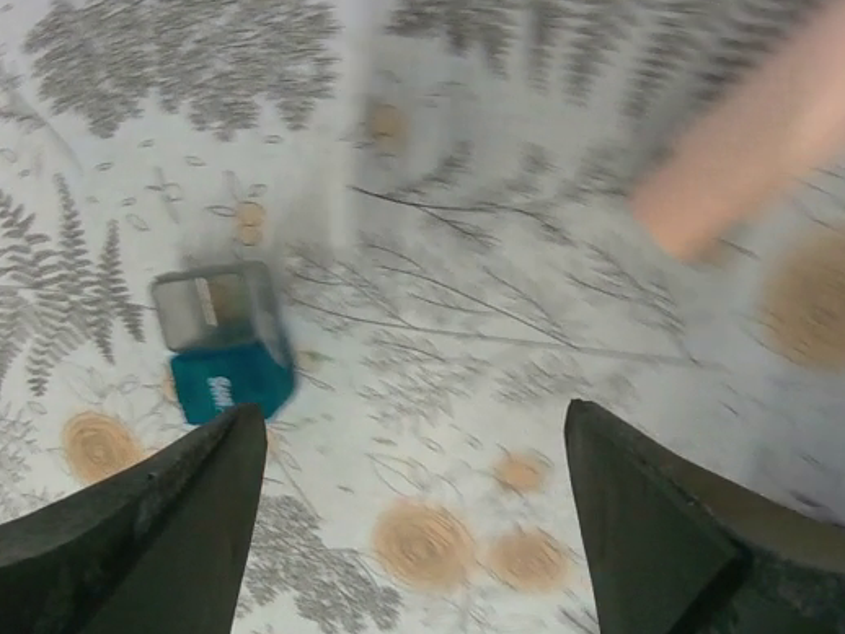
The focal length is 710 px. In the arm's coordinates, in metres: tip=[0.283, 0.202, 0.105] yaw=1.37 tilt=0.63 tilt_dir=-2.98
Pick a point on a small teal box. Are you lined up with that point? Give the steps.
Small teal box: at (225, 339)
Where the gripper would land if it went straight down: (490, 302)
Error right in the image ≈ -0.096 m
Error up in the image ≈ -0.016 m
Image right, in the arm's axes = (cos(yaw), sin(yaw)) = (cos(1.37), sin(1.37)) = (0.199, 0.980)
Image up, in the arm's axes = (-sin(yaw), cos(yaw)) = (-0.980, 0.199)
Move = error right × image right + error up × image up = -0.096 × (0.199, 0.980) + (-0.016) × (-0.980, 0.199) = (-0.003, -0.097) m
Goal = tip + move = (0.283, 0.202) + (-0.003, -0.097) = (0.280, 0.105) m
Distance to move = √((-0.003)² + (-0.097)²) = 0.097 m
Lined up (within 0.02 m)? 0.097 ≥ 0.02, so no
